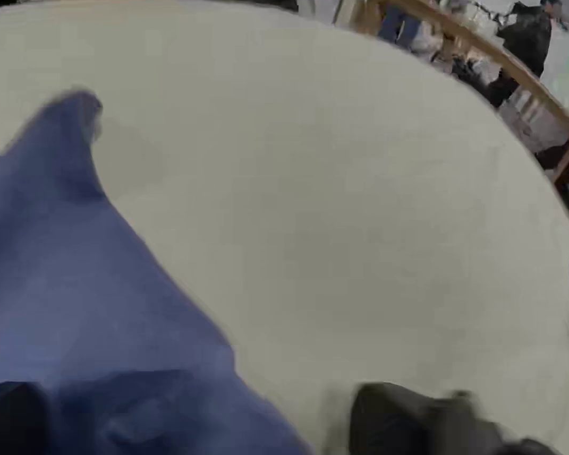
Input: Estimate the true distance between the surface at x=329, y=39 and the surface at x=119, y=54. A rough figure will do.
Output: Just about 39 centimetres.
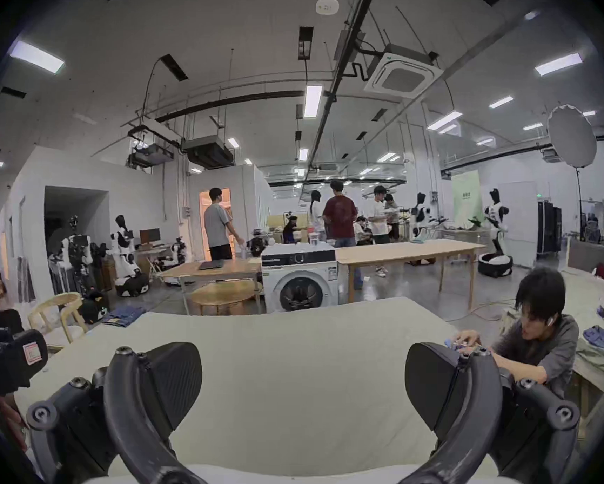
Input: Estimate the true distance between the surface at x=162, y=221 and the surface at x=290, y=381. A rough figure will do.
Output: Just about 651 centimetres.
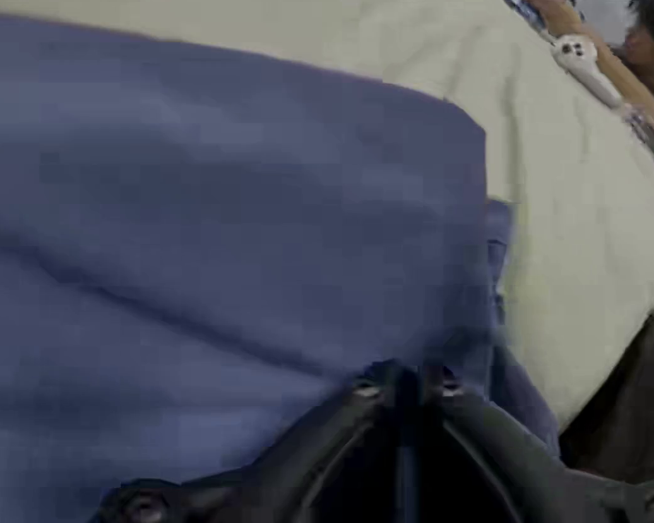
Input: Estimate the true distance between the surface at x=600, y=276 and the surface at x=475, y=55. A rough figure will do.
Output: Just about 23 centimetres.
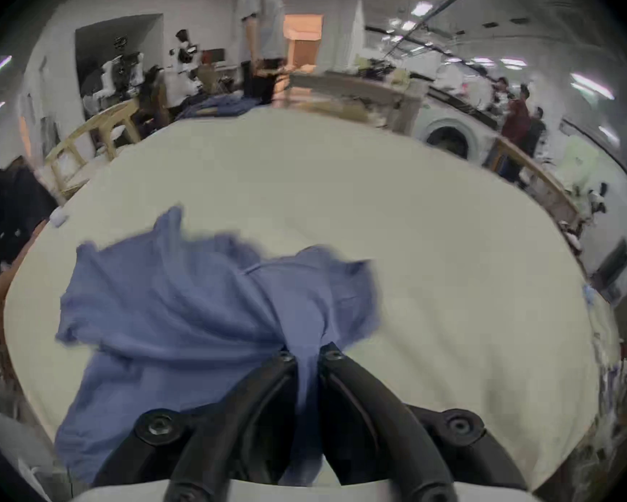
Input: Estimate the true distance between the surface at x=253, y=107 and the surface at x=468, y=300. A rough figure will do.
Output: Just about 94 centimetres.
